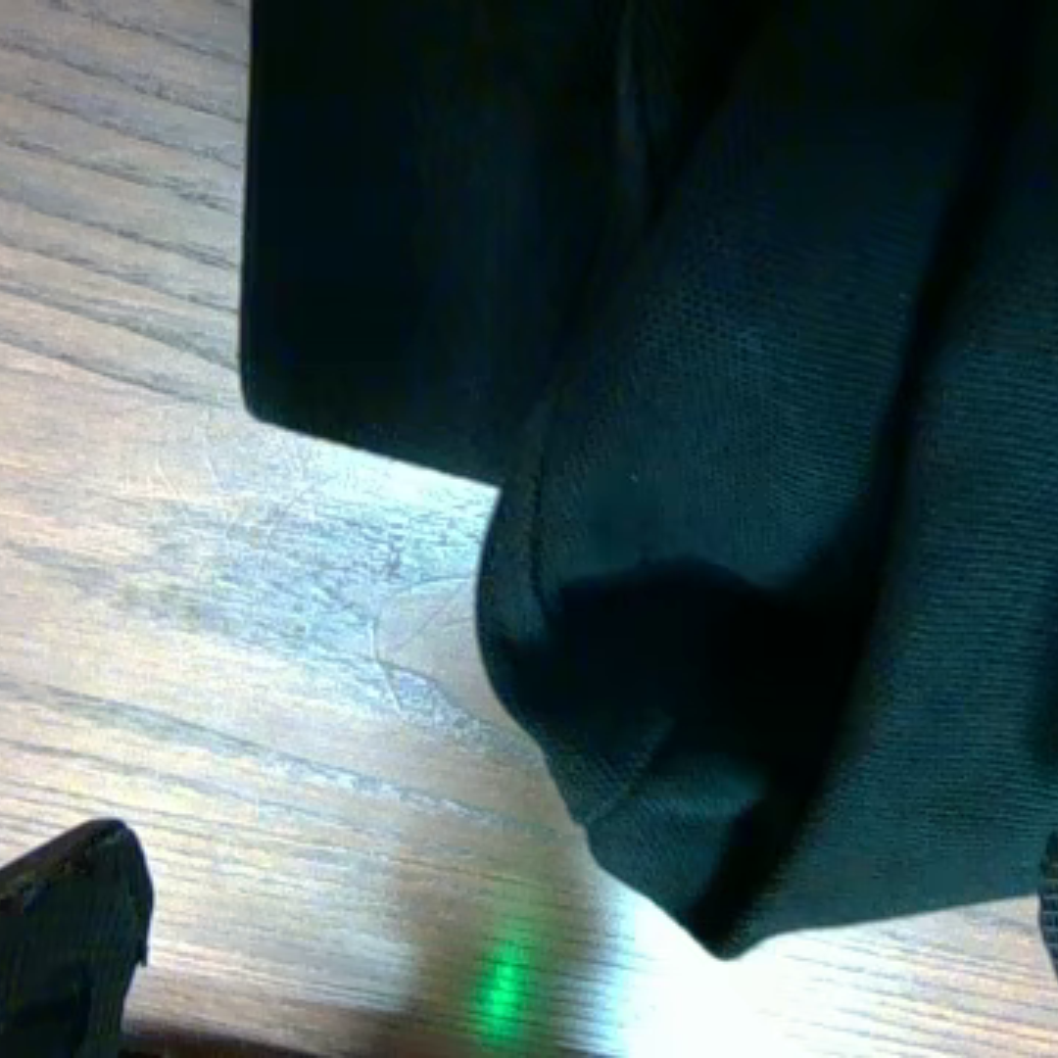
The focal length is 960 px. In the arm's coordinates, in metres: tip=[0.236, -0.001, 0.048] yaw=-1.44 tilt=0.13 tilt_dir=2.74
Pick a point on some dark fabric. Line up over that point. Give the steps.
Dark fabric: at (1009, 530)
Spot straight below the gripper: (612, 589)
Offset right in the picture ≈ 0.052 m
Offset up in the picture ≈ 0.013 m
Picture right, in the arm's axes = (cos(yaw), sin(yaw)) = (cos(-1.44), sin(-1.44)) = (0.130, -0.991)
Picture up, in the arm's axes = (-sin(yaw), cos(yaw)) = (0.991, 0.130)
Move = offset right × picture right + offset up × picture up = 0.052 × (0.130, -0.991) + 0.013 × (0.991, 0.130) = (0.020, -0.050) m
Target = tip + move = (0.236, -0.001) + (0.020, -0.050) = (0.256, -0.051) m
Distance to move = √(0.020² + (-0.050)²) = 0.054 m
Lined up before moving (within 0.02 m)? 0.054 ≥ 0.02, so no
